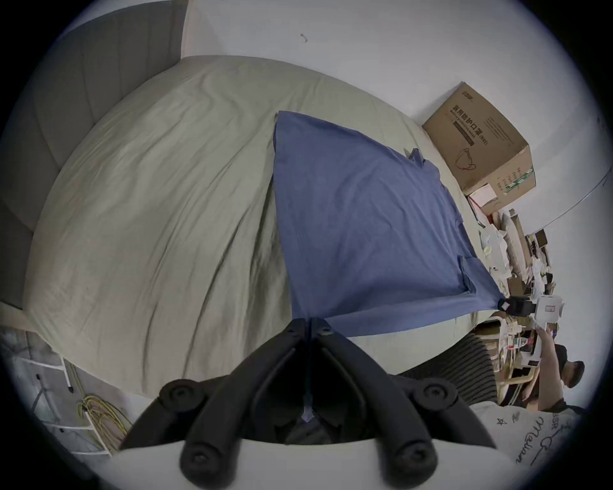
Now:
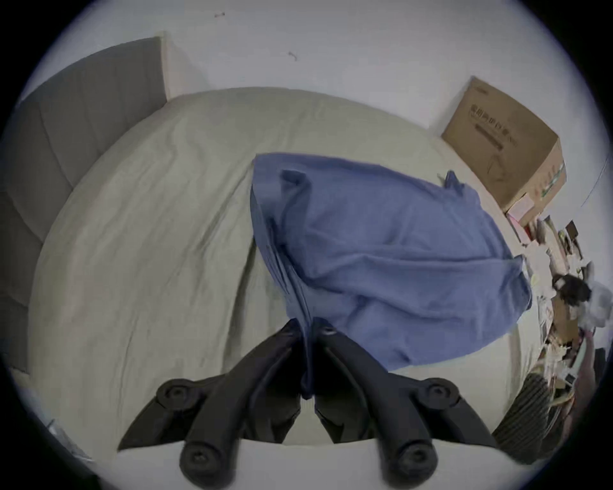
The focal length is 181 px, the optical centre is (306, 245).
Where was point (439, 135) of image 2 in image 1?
[420, 124]
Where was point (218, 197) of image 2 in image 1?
[254, 130]
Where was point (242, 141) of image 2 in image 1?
[264, 100]
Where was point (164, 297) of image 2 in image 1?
[220, 177]
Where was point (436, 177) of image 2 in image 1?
[403, 150]
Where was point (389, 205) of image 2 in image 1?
[361, 155]
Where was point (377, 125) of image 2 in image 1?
[364, 105]
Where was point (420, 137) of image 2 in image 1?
[400, 121]
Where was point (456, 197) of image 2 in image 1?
[416, 166]
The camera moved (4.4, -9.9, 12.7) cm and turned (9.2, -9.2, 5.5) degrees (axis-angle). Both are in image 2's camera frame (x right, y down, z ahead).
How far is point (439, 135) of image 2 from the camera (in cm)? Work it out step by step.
Same point in image 1: (420, 124)
Lens distortion: too large to triangulate
Estimated depth ≈ 77.4 cm
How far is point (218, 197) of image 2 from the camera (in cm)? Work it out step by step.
Same point in image 1: (254, 130)
Lens distortion: too large to triangulate
Estimated depth ≈ 20.7 cm
